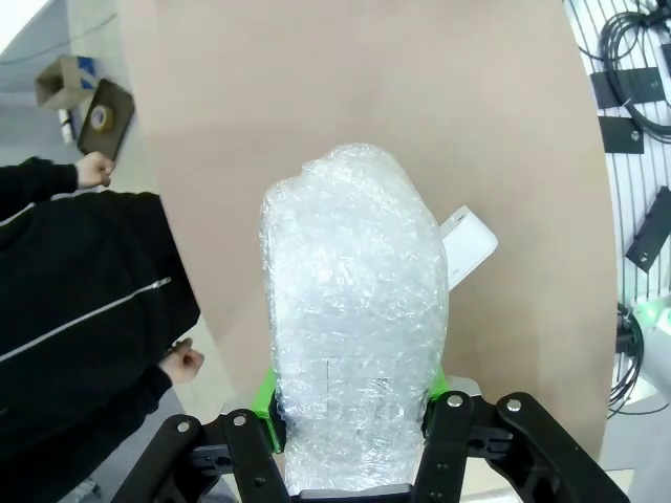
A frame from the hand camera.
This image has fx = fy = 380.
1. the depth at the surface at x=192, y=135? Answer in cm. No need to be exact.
47 centimeters
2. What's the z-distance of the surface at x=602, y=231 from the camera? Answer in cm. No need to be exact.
40 centimeters
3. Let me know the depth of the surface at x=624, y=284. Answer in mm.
546 millimeters
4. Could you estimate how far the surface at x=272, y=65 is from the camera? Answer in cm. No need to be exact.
43 centimeters
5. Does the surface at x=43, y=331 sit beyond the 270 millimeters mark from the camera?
yes
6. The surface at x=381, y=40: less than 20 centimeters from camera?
no
